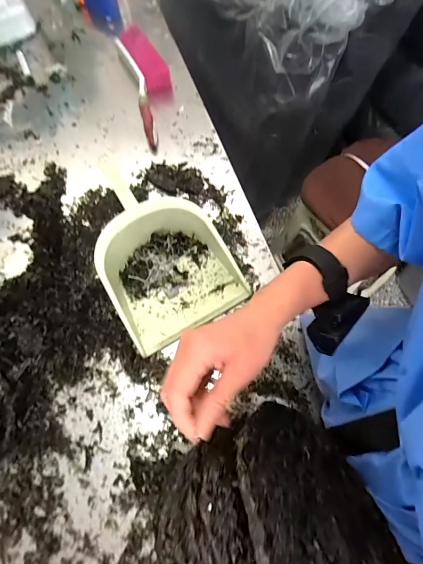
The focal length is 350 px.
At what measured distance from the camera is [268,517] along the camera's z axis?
0.749 feet

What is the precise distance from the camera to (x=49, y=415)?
1.899ft

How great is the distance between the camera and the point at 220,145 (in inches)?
29.70

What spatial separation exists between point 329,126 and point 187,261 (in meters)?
0.710

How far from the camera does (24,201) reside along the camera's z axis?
71.8cm

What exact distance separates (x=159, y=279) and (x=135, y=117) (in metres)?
0.398

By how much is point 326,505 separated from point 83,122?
0.847 meters

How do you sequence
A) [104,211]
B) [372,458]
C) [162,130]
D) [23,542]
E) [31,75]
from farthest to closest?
[31,75]
[162,130]
[104,211]
[23,542]
[372,458]

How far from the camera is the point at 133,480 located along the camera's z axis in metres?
0.536

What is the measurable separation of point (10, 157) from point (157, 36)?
1.616 feet

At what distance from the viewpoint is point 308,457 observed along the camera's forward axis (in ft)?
1.064

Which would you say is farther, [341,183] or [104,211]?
[341,183]

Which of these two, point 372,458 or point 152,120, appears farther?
point 152,120

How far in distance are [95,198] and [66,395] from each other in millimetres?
387

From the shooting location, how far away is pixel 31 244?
68.9cm

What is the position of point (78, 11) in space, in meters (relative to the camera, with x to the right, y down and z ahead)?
(-0.375, -0.758, 0.980)

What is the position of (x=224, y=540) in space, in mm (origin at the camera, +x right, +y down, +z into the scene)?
(9, 175, 236)

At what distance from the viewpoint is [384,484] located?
323 millimetres

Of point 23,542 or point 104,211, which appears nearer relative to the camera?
point 23,542

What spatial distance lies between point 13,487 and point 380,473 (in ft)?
1.747

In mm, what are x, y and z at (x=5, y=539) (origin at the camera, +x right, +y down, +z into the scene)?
(-307, 382, 518)

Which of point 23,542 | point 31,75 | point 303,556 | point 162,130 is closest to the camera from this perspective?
point 303,556

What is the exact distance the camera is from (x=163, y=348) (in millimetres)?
610
